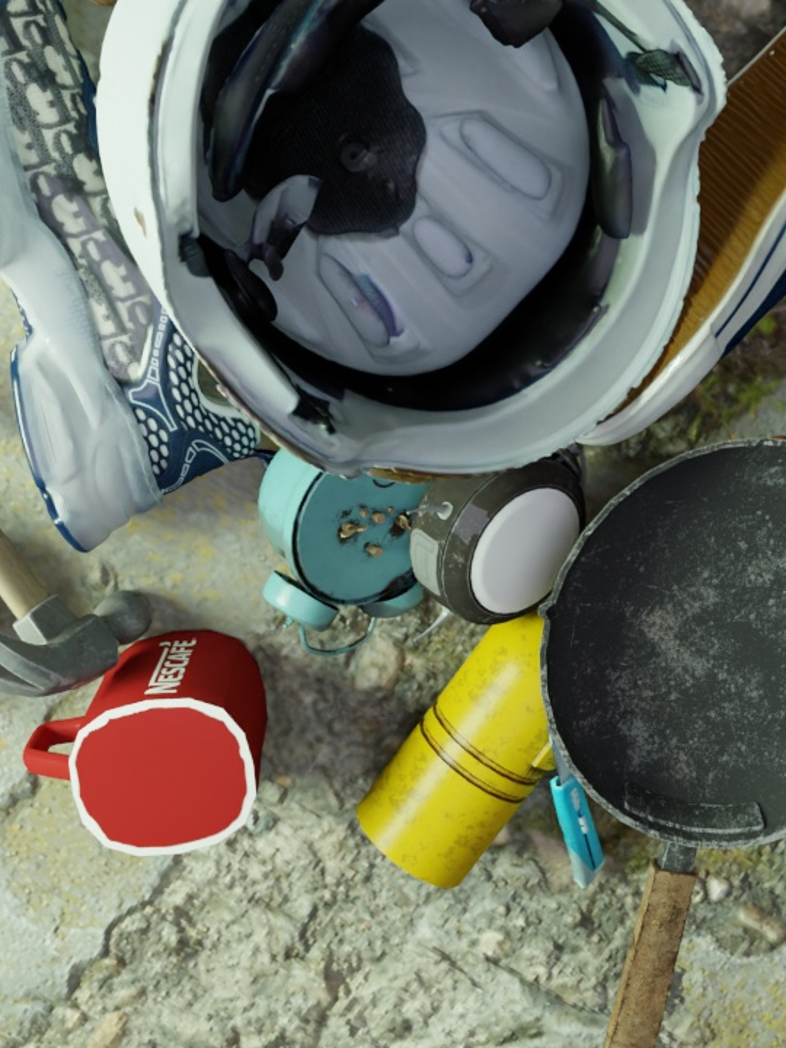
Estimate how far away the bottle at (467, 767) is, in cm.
69.9
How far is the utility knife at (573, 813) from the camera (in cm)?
70.2
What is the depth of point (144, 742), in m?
0.62
